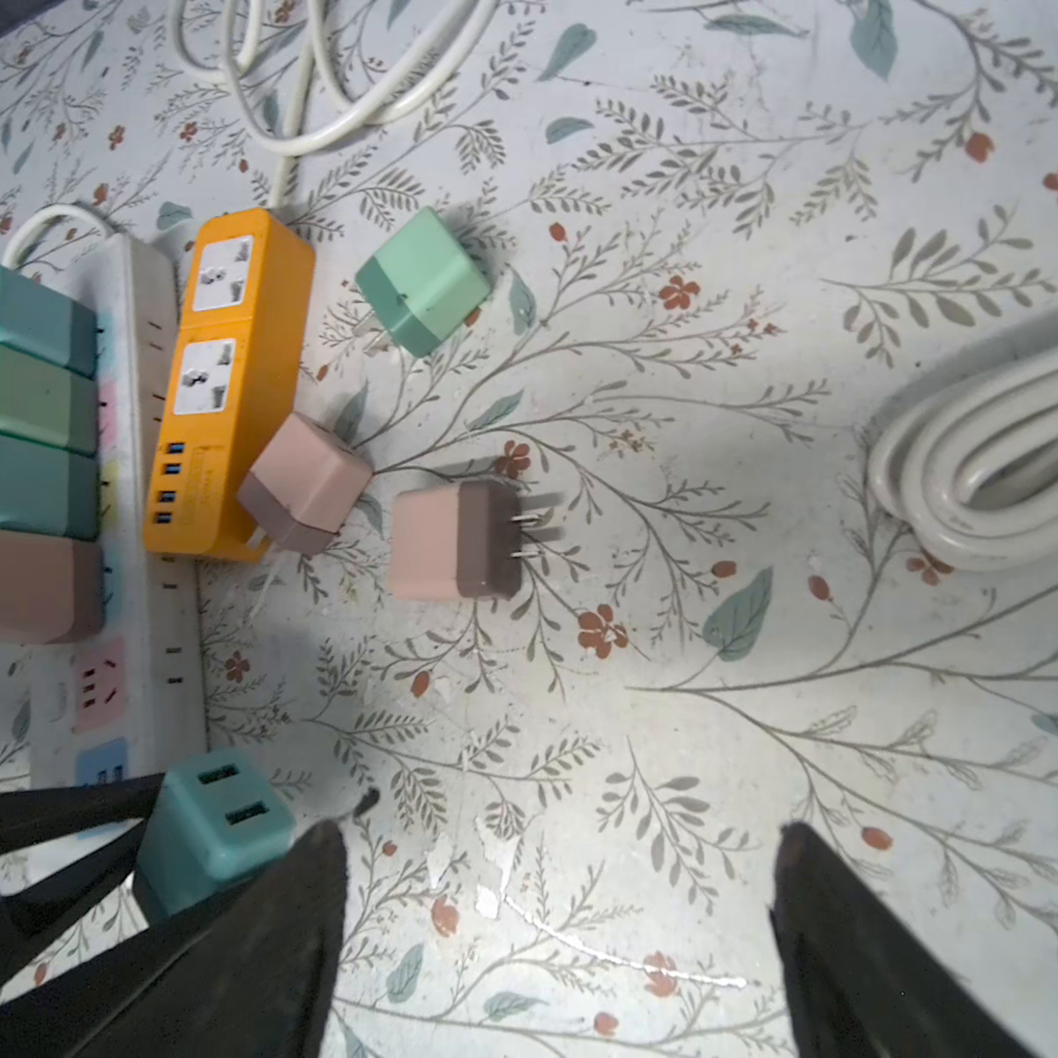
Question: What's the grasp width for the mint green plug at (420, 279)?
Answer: In reality, the mint green plug at (420, 279) is 5 cm wide.

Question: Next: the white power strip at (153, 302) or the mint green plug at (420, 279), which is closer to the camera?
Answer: In this photo, of the white power strip at (153, 302) and the mint green plug at (420, 279), the one closer to the camera is the mint green plug.

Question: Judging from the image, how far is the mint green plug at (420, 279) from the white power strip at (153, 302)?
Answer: Straight-line distance, the mint green plug at (420, 279) to the white power strip at (153, 302): 19 cm.

